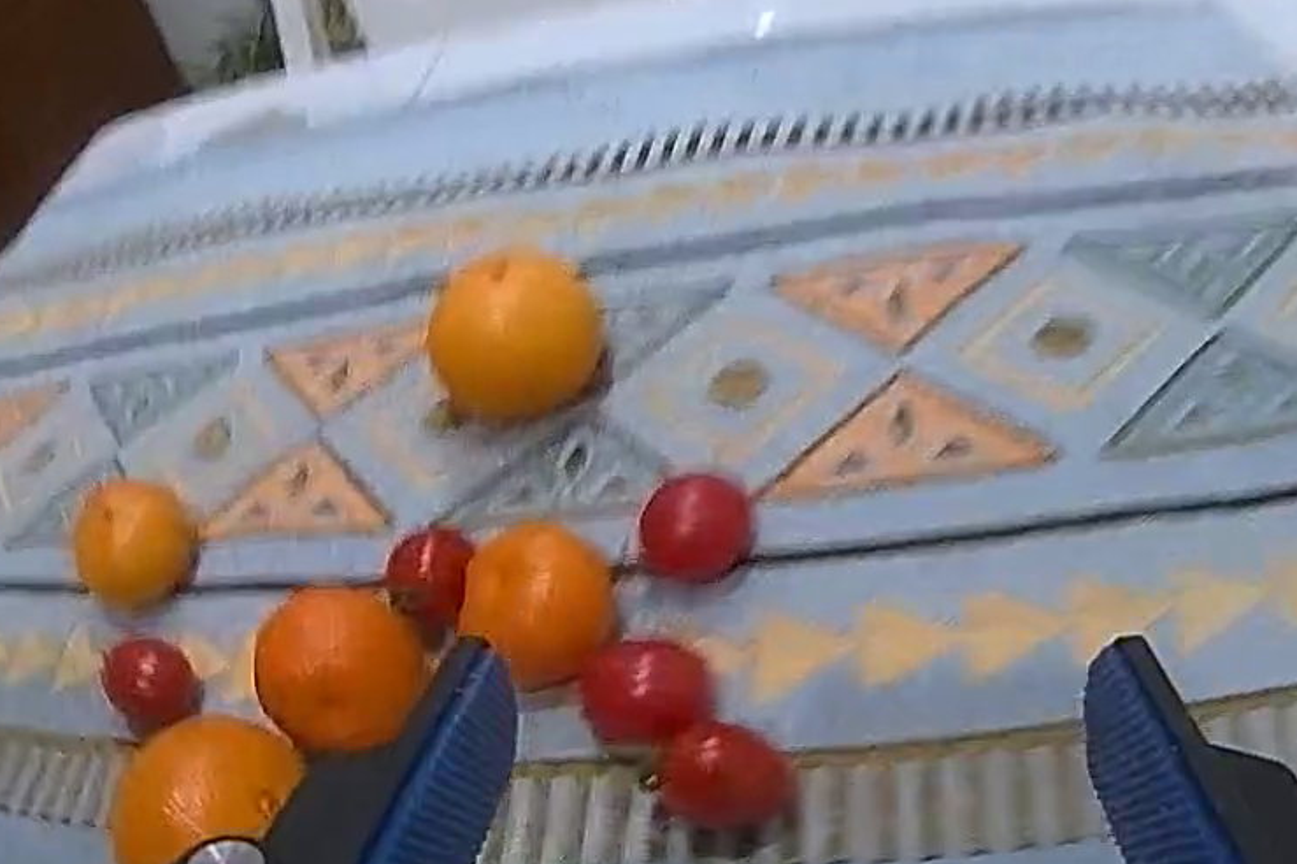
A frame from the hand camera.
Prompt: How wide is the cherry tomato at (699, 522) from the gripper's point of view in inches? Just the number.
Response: 1.2

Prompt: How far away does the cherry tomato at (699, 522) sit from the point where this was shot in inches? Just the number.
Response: 11.1

